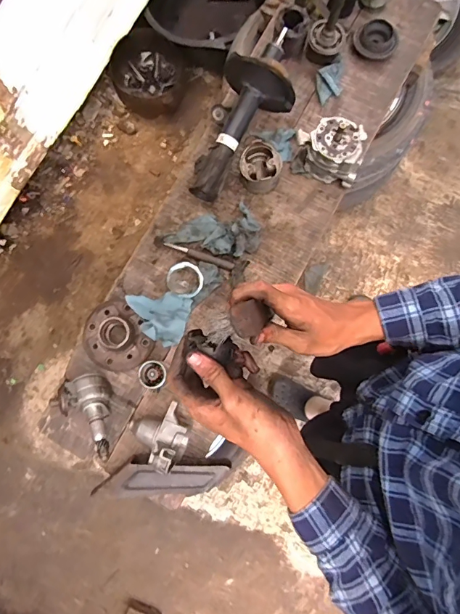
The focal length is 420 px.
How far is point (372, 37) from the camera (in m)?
0.95
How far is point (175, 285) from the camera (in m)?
0.88
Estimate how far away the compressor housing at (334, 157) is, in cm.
89.2
